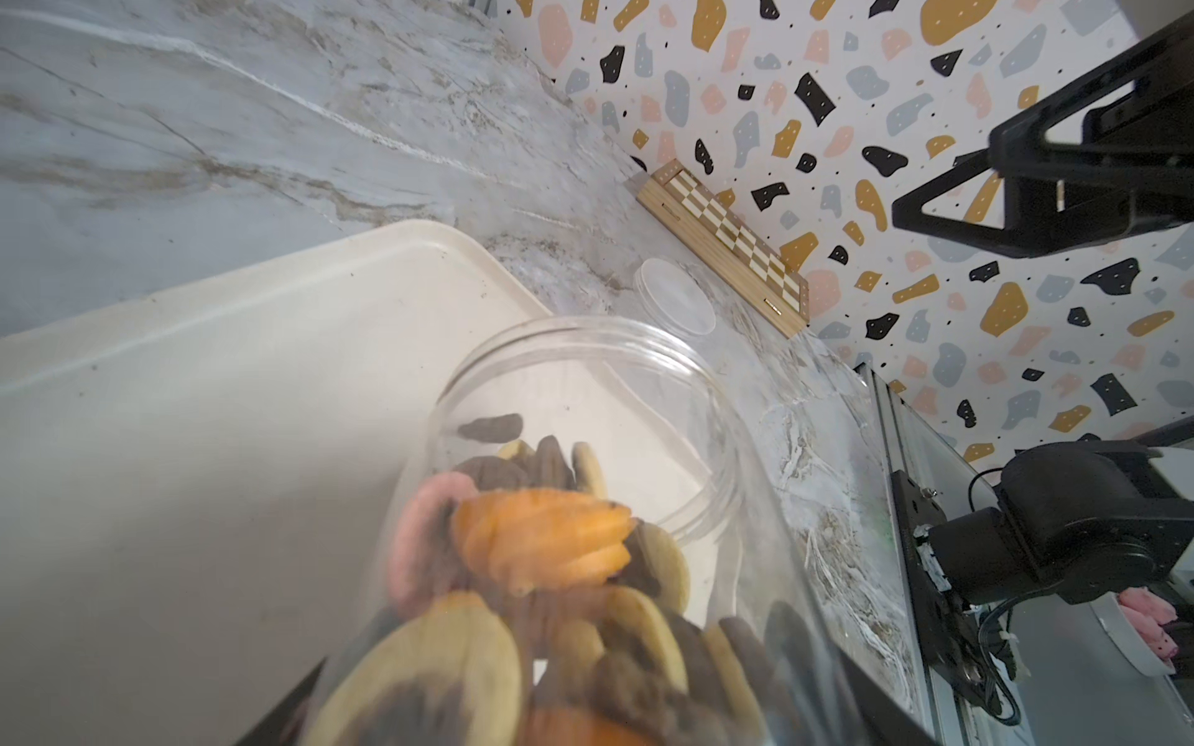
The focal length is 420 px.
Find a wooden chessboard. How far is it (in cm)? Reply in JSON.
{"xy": [673, 195], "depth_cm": 46.7}
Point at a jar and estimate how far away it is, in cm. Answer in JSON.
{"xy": [586, 599], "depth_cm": 4.9}
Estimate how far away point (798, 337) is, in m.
0.52
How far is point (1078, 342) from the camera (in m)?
0.51
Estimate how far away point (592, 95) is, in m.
0.58
